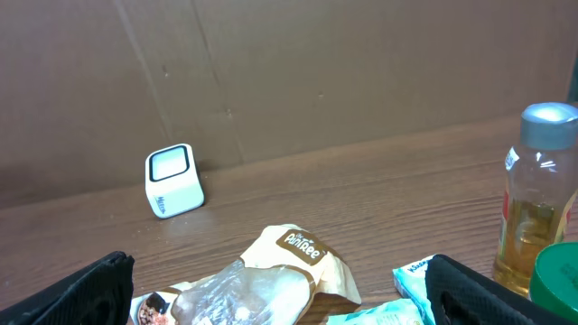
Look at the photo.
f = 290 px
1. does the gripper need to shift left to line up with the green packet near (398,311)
no
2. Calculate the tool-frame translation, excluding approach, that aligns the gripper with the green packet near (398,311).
90 millimeters to the right and 137 millimeters down
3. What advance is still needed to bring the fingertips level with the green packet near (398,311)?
92 millimeters
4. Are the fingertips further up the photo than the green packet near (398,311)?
yes
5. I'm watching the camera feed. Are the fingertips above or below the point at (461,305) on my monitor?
above
